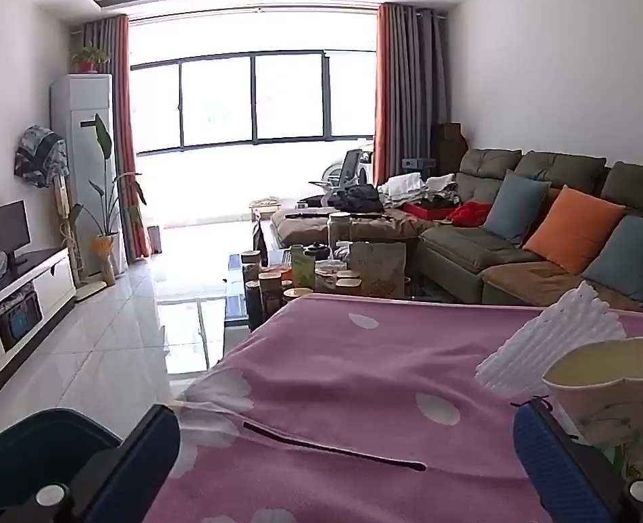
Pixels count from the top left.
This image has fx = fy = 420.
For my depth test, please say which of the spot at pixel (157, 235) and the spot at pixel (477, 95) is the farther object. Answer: spot at pixel (157, 235)
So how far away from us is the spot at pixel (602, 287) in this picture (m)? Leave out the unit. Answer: 1.35
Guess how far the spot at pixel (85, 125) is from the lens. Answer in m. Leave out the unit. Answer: 2.80
